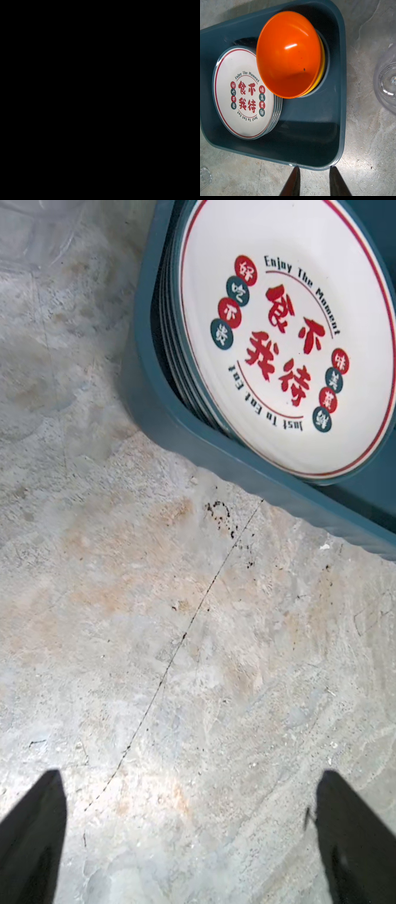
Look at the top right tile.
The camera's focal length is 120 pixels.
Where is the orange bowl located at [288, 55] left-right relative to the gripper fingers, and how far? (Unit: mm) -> 42 mm to the left
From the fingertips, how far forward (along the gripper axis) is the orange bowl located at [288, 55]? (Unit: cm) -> 15.8 cm
